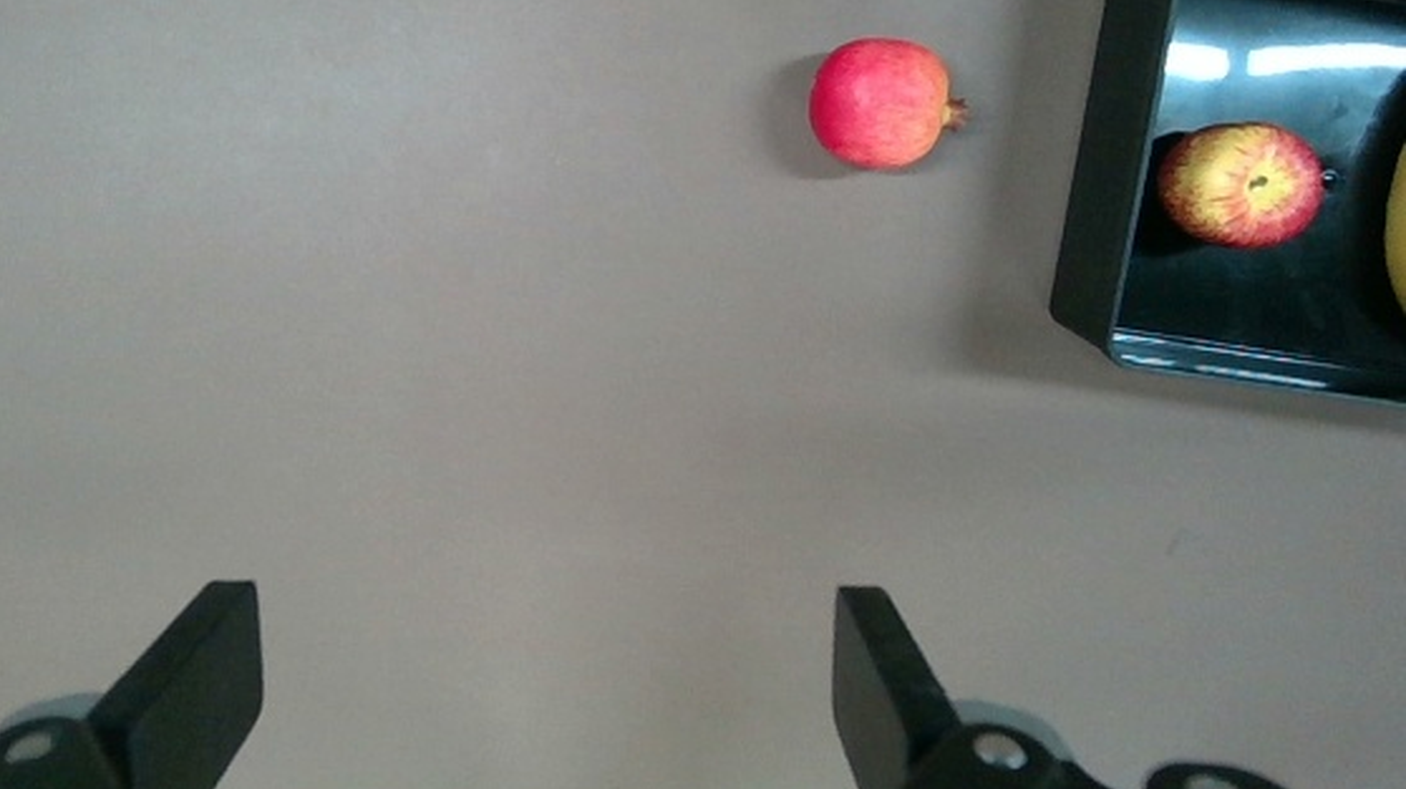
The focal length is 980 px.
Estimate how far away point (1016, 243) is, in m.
0.608
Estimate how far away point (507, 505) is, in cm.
64.2
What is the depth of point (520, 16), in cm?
60.9
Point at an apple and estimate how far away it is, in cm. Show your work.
Position in the image: (1243, 185)
Endpoints: (1240, 124), (1240, 248)
Span in the image = 248 - 124 = 124 px
Real span ≈ 6.8 cm
Depth = focal length · real span / span in the image = 980 · 6.8 / 124 = 53.7 cm
